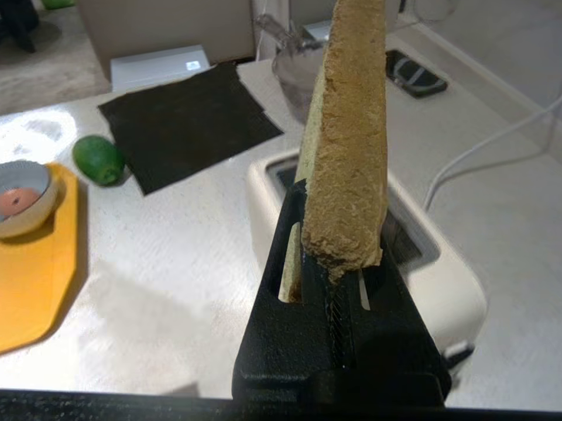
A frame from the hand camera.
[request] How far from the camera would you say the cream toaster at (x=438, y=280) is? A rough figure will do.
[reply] 26 centimetres
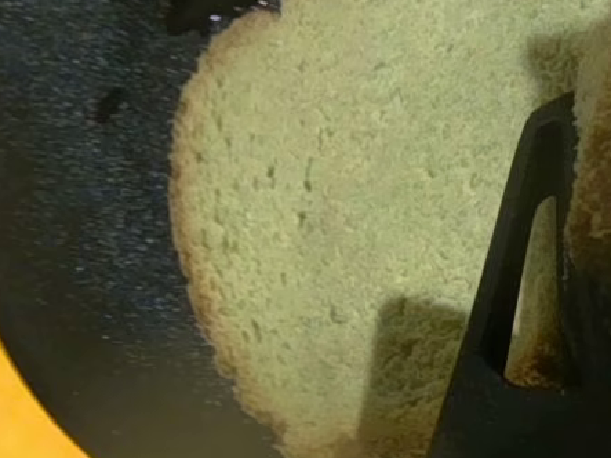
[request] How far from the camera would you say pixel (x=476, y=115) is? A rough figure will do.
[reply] 14 centimetres
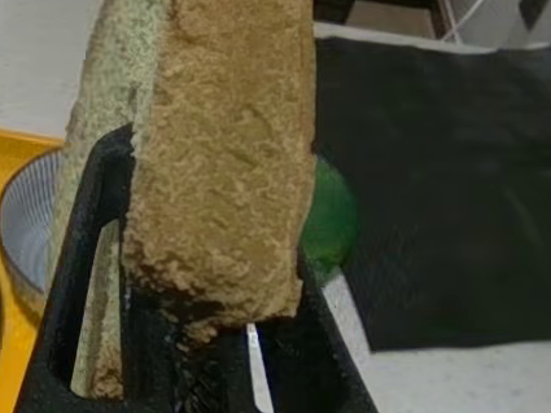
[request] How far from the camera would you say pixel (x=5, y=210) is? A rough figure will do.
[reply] 42 centimetres
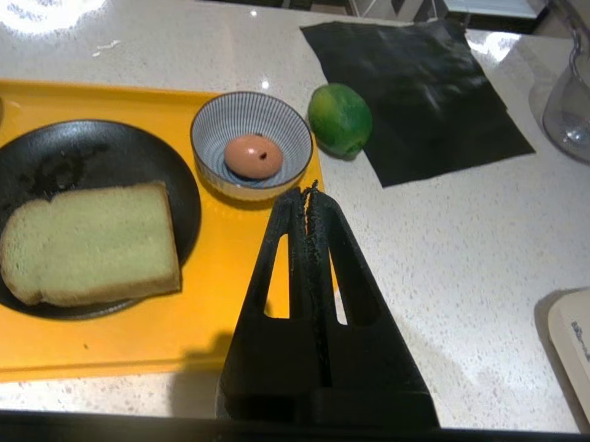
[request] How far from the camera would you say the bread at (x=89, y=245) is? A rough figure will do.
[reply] 31 centimetres
